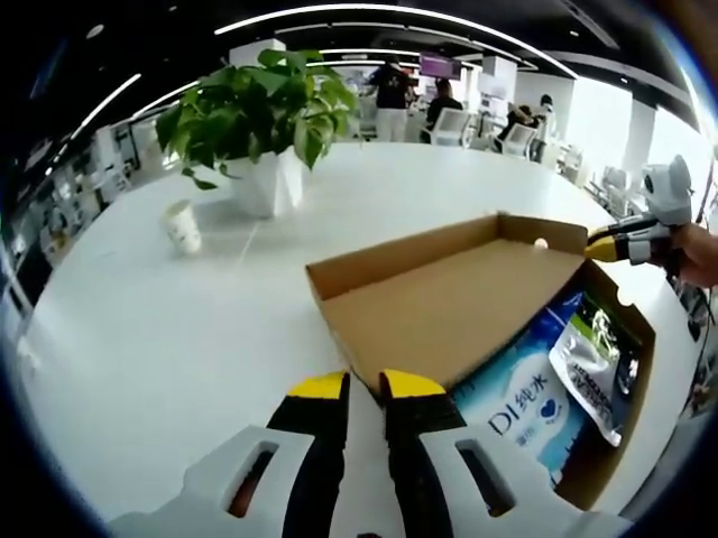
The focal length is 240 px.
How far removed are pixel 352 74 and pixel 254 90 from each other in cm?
565.6

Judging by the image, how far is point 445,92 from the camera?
6.589 feet

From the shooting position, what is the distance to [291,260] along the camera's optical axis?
33.4 centimetres

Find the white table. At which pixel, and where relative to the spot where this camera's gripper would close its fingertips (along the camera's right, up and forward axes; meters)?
(168,336), offset (-0.257, -0.039, 0.097)

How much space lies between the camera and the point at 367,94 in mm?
2252

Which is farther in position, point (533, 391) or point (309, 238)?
point (309, 238)

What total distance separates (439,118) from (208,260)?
2.489 meters

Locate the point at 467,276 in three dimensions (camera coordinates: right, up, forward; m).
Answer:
(0.104, -0.008, 0.233)

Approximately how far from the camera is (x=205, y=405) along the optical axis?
0.169 metres

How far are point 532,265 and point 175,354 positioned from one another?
1.418 ft

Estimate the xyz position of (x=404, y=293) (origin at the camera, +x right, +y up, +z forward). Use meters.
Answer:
(0.035, -0.023, 0.225)

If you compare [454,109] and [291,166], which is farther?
[454,109]

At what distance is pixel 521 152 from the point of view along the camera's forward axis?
94.01 inches

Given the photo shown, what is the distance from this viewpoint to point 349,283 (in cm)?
25.1

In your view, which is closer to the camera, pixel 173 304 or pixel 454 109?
pixel 173 304

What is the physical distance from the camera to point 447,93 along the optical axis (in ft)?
6.581

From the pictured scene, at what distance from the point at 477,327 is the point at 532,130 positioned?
130.77 inches

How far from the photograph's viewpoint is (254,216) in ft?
1.381
